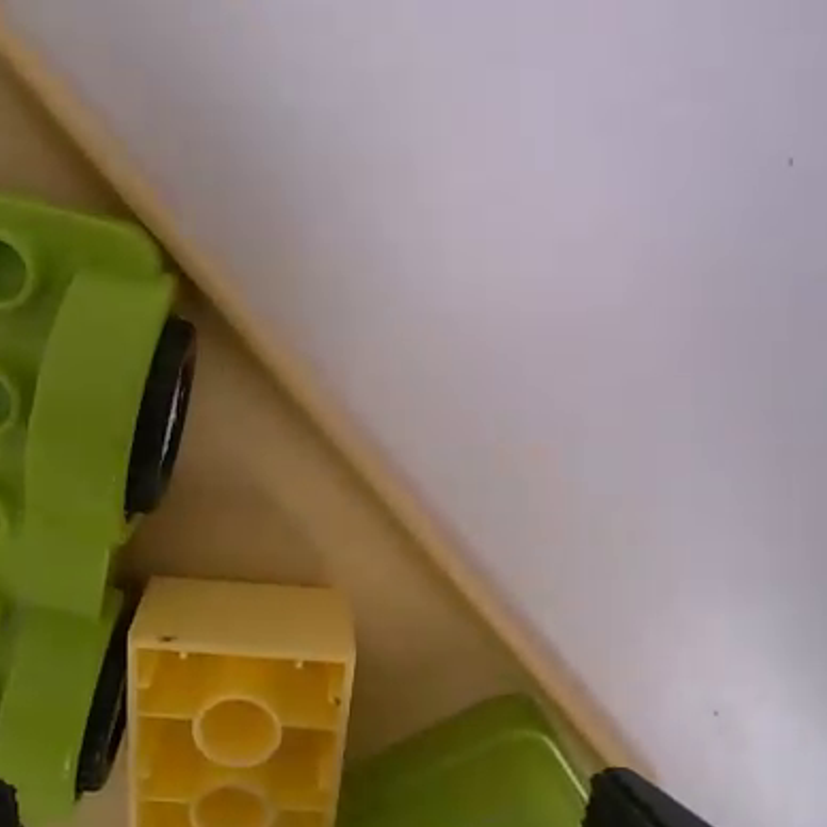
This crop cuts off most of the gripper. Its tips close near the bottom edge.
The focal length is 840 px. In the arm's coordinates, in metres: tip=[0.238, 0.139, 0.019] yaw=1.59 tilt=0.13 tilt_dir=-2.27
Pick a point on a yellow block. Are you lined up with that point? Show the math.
Yellow block: pixel (237, 734)
Where the gripper would land: (321, 687)
Gap right in the picture: about -0.012 m
Gap up in the picture: about -0.009 m
Picture right, in the arm's axes = (cos(yaw), sin(yaw)) = (cos(1.59), sin(1.59)) = (-0.019, 1.000)
Picture up, in the arm's axes = (-sin(yaw), cos(yaw)) = (-1.000, -0.019)
Move = gap right * picture right + gap up * picture up = -0.012 * (-0.019, 1.000) + (-0.009) * (-1.000, -0.019) = (0.009, -0.012) m
Goal = tip + move = (0.238, 0.139) + (0.009, -0.012) = (0.247, 0.127) m
Distance to move = sqrt(0.009^2 + (-0.012)^2) = 0.015 m
Lined up (within 0.02 m)? 0.015 < 0.02, so yes
